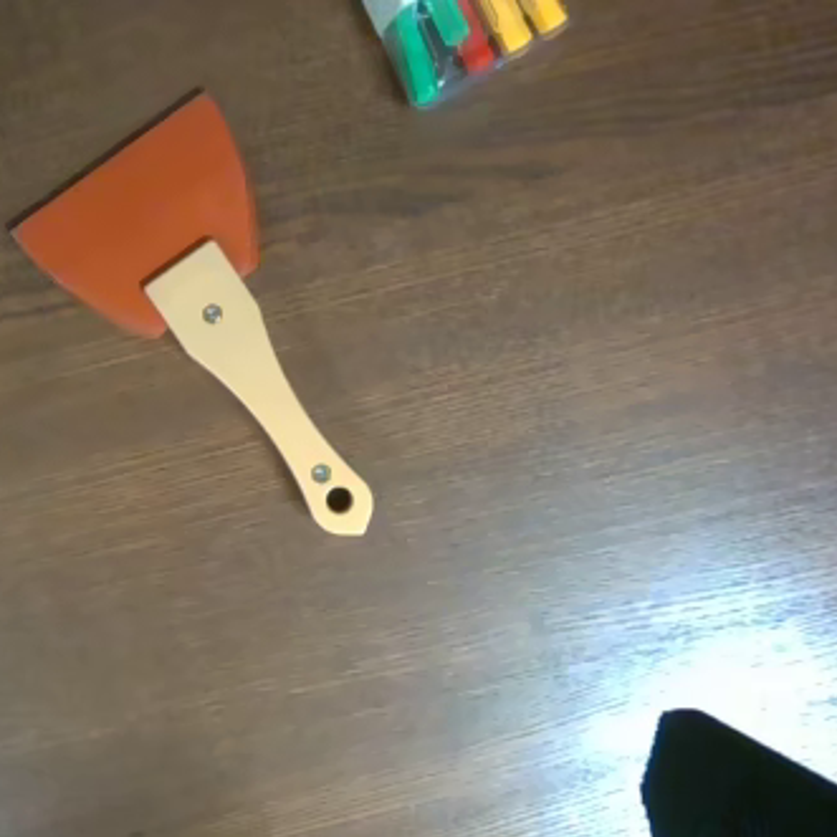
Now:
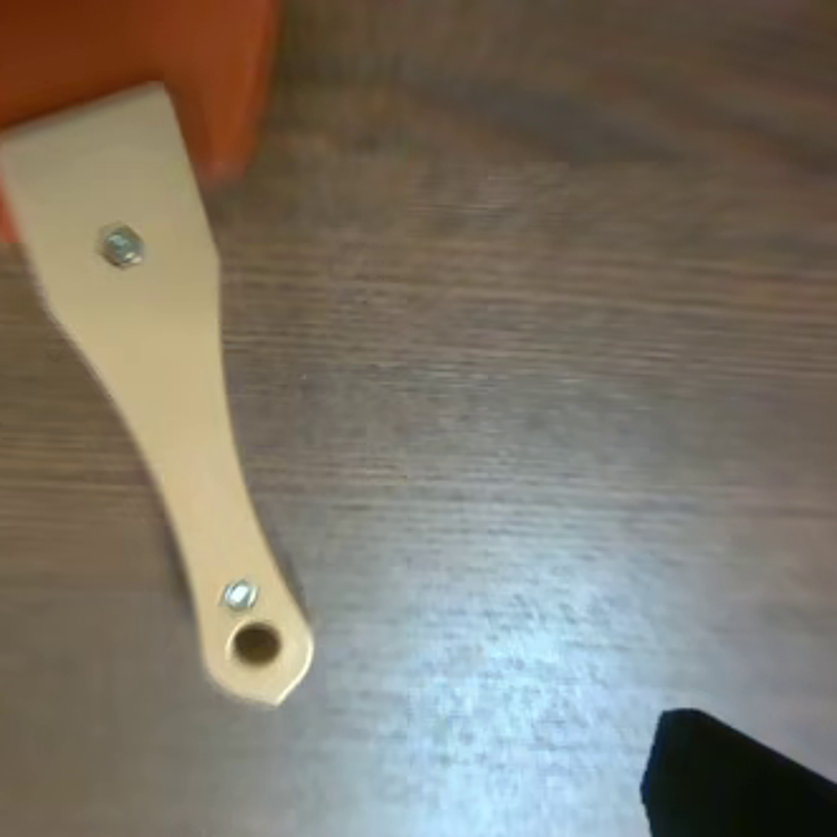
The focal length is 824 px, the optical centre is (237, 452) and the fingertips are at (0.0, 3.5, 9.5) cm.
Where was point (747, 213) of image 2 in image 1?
[513, 207]
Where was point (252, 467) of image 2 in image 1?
[312, 412]
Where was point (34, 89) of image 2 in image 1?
[158, 259]
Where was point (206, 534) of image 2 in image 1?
[294, 445]
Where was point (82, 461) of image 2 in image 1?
[222, 437]
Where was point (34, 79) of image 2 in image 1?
[157, 255]
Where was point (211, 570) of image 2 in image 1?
[301, 462]
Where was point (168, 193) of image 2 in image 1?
[227, 285]
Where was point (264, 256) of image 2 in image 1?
[282, 304]
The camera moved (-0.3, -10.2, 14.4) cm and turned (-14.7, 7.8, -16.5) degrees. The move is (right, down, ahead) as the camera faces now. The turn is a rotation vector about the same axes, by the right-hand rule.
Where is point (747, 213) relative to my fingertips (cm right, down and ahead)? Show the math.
In image 1: (513, 207)
Lens distortion: small
Without the rotation = (513, 207) rotated by (14.7, -7.8, 16.5) degrees = (507, 55)
Parallax in x = 507 − 747 = -240 px
Pixels from centre = 507 − 237 = 270 px
Depth = (focal length × move right − pixels from centre × move ahead) ÷ parallax = (824 × (-0.3) − 270 × 14.4) ÷ (-240) = (-247.2 − 3888) ÷ (-240) = -4135.2 ÷ (-240) = 17.2 cm
Right of the camera ≈ 10.8 cm
Down from the camera ≈ -5.1 cm
From the fingertips = (right, down, depth) − fingertips = (10.8, -5.1, 17.2) − (0.0, 3.5, 9.5) = (10.8, -8.6, 7.7) cm
Between the fingers? no
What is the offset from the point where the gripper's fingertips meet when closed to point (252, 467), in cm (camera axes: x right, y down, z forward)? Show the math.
In image 1: (312, 412)
Lens distortion: small
Without the rotation = (312, 412) rotated by (14.7, -7.8, 16.5) degrees = (241, 204)
Parallax in y = 204 − 467 = -263 px
Pixels from centre = 204 − 452 = -248 px
Depth = (focal length × move down − pixels from centre × move ahead) ÷ parallax = (824 × (-10.2) − (-248) × 14.4) ÷ (-263) = (-8404.8 − (-3571.2)) ÷ (-263) = -4833.6 ÷ (-263) = 18.4 cm
Right of the camera = (x − centre x) × depth ÷ focal length = (252 − 237) × 18.4 ÷ 824 = 0.3 cm
Down from the camera = (y − centre y) × depth ÷ focal length = (467 − 452) × 18.4 ÷ 824 = 0.3 cm
From the fingertips = (right, down, depth) − fingertips = (0.3, 0.3, 18.4) − (0.0, 3.5, 9.5) = (0.3, -3.2, 8.9) cm
Between the fingers? no
